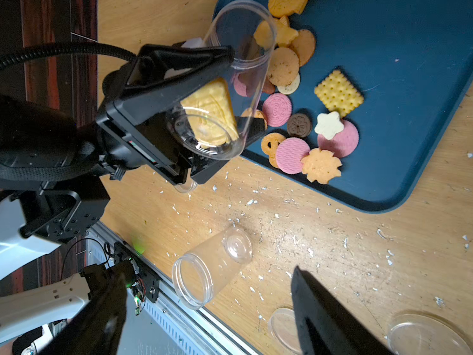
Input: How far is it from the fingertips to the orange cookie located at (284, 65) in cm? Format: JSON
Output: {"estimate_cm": 26.4}
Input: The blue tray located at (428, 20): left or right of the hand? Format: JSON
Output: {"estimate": "right"}
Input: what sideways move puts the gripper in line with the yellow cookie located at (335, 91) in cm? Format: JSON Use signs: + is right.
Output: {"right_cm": 14.6}
